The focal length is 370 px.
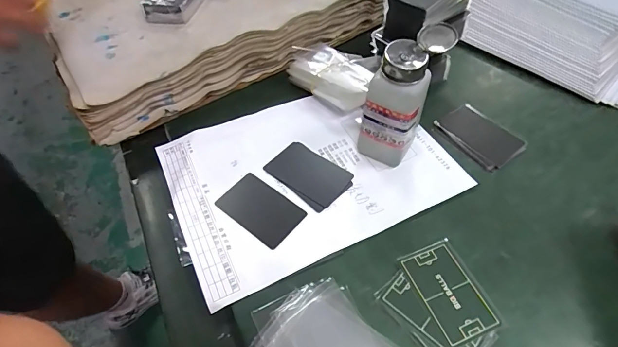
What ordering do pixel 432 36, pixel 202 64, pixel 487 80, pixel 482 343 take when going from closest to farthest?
1. pixel 482 343
2. pixel 432 36
3. pixel 202 64
4. pixel 487 80

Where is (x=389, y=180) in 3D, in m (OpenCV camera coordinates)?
(0.088, 0.007, 0.409)

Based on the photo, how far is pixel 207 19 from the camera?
0.498 meters

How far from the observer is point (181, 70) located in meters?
0.432

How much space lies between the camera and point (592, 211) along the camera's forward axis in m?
0.376

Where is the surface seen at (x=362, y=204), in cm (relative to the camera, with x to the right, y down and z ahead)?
(5.6, 3.2, 39.0)

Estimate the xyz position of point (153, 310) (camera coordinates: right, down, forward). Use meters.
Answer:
(-0.455, 0.402, 1.091)

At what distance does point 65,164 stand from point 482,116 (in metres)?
1.559

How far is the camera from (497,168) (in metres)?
0.414

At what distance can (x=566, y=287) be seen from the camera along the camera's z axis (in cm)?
32.8

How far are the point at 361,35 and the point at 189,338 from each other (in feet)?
1.531

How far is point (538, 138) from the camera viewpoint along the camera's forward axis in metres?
0.436

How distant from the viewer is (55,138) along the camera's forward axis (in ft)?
5.106

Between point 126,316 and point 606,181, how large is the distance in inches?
44.01

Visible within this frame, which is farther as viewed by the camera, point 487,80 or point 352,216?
point 487,80

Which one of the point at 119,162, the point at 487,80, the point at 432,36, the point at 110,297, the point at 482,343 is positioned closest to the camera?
the point at 482,343

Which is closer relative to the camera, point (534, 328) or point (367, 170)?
point (534, 328)

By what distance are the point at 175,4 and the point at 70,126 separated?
1358 millimetres

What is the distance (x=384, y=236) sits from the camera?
0.364m

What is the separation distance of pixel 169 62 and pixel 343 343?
351 millimetres

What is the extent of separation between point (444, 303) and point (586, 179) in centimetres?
22.4

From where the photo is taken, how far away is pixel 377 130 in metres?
0.386

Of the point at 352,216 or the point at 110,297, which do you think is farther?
the point at 110,297
